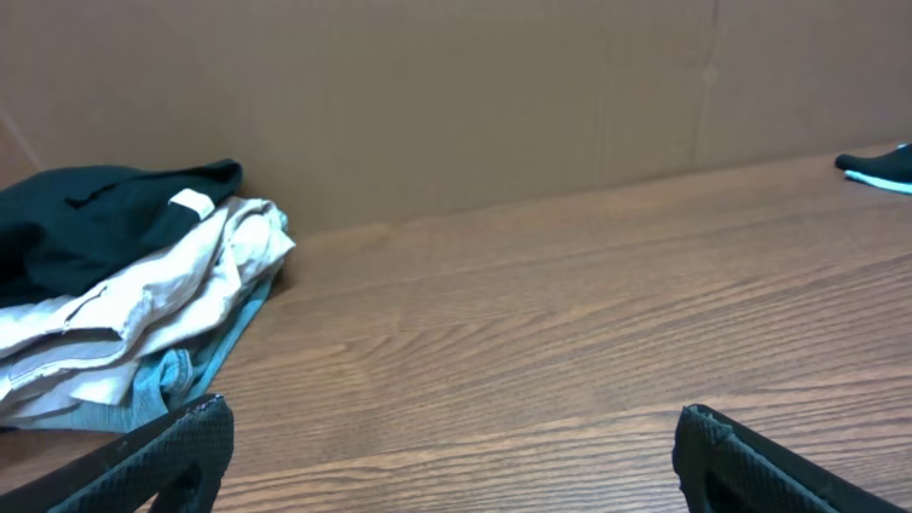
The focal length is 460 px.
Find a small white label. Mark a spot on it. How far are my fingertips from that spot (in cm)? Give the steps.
Where the fingertips would meet: at (452, 421), depth ≈ 9.5 cm
Small white label: at (188, 198), depth ≈ 43.3 cm
Forward = object depth − fingertip depth = 43.3 − 9.5 = 33.8 cm
Right of the fingertips ≈ -25.2 cm
Down from the fingertips ≈ -8.9 cm
Distance = √(forward² + right² + down²) = √(33.8² + (-25.2)² + (-8.9)²) = 43.1 cm
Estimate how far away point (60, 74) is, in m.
0.484
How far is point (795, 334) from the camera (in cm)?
34.6
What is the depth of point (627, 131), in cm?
59.9
